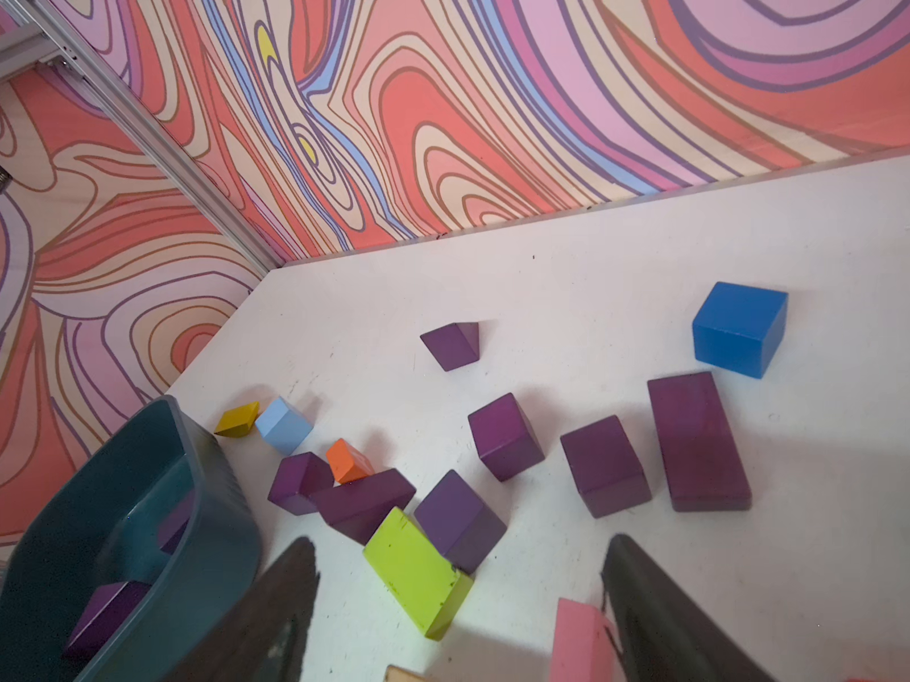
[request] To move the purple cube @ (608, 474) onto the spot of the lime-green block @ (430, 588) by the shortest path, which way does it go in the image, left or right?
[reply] left
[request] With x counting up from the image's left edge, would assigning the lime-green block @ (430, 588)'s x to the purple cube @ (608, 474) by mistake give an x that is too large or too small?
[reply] too small
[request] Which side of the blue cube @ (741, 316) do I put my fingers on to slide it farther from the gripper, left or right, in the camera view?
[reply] left
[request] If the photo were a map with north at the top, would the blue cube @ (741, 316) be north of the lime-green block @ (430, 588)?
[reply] yes
